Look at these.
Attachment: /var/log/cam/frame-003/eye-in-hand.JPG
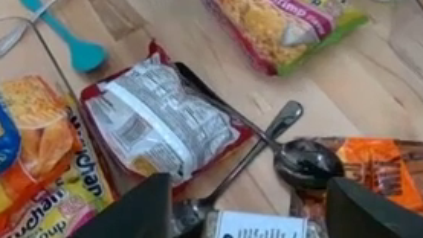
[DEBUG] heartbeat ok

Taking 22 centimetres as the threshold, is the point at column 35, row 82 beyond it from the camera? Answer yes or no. Yes
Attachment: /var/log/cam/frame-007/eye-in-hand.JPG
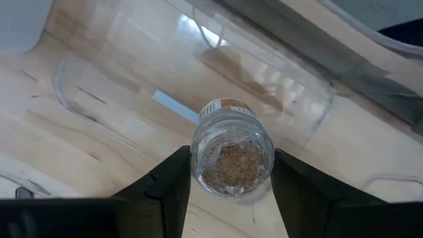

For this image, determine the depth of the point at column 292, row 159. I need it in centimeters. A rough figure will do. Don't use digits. Nine centimetres
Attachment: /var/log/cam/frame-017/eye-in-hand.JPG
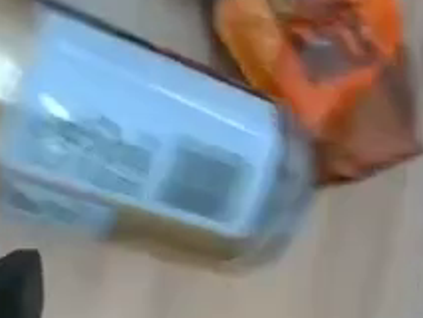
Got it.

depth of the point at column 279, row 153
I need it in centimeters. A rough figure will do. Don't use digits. Eighteen centimetres
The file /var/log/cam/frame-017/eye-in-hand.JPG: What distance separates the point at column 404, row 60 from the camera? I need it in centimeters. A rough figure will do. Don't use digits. Twenty-four centimetres
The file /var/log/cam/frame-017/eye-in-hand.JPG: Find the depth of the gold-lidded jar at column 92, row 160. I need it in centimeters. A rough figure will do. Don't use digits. Sixteen centimetres
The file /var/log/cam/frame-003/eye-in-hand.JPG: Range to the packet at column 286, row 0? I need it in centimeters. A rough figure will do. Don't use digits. Forty-six centimetres
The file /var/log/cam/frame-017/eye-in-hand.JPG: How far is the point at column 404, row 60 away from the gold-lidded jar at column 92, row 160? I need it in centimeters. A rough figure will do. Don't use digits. Thirteen centimetres
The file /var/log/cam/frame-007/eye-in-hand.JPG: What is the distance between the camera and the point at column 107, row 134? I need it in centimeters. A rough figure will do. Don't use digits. Twenty-one centimetres
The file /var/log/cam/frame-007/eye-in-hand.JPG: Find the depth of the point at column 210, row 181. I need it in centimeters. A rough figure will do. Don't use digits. Nine centimetres
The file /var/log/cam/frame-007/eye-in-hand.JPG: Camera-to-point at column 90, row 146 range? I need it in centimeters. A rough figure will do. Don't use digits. Twenty-one centimetres
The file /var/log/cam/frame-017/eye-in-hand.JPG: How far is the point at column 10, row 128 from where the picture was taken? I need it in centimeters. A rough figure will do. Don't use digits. Fifteen centimetres
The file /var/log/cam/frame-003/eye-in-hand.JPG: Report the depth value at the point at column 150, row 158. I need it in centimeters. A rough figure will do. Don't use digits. Forty centimetres
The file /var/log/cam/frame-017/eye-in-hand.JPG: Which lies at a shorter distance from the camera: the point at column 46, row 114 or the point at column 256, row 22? The point at column 46, row 114
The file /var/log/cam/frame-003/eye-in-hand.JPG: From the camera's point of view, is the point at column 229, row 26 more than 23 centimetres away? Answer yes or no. Yes
